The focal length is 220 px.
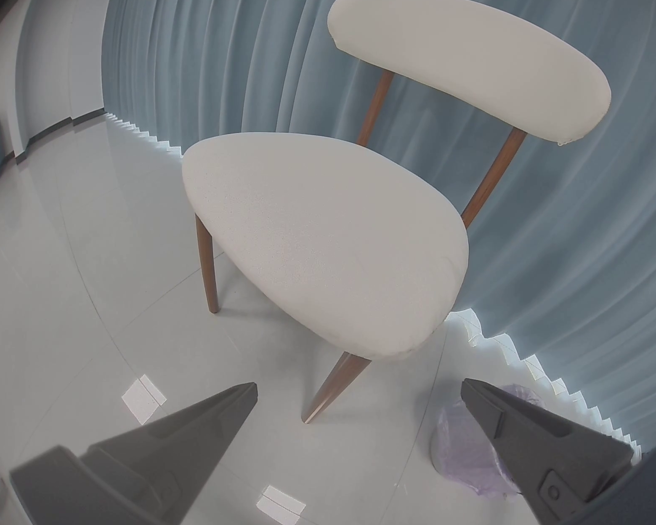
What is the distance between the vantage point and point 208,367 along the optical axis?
46.6cm

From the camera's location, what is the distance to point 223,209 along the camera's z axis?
191 mm

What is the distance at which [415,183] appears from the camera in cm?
34.8

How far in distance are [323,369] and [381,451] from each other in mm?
255

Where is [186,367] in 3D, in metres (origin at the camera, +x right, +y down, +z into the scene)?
(-0.350, 0.246, 0.451)

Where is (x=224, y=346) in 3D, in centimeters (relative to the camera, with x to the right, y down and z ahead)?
(-26.8, 20.8, 51.2)

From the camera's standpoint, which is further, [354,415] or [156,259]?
[156,259]

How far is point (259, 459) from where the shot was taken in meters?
0.353

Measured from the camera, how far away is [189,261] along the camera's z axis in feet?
2.140

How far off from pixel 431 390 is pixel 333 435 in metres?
0.316

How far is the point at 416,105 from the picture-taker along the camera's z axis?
0.441 meters

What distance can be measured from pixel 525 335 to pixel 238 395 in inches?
39.11

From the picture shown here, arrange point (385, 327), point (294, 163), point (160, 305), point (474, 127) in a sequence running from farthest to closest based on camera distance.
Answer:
point (160, 305) → point (474, 127) → point (294, 163) → point (385, 327)

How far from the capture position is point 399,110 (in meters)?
0.488

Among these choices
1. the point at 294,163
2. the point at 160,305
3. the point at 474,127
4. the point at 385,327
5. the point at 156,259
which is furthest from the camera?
the point at 156,259

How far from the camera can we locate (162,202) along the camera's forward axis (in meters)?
0.809

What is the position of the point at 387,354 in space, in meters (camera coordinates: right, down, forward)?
(0.041, 0.065, 0.141)

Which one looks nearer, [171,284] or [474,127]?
[474,127]

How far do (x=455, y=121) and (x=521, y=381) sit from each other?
95.4 centimetres

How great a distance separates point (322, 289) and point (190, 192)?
0.181m

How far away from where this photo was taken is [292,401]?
458mm

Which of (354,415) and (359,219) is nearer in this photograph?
(359,219)

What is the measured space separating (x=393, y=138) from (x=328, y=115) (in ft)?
0.681
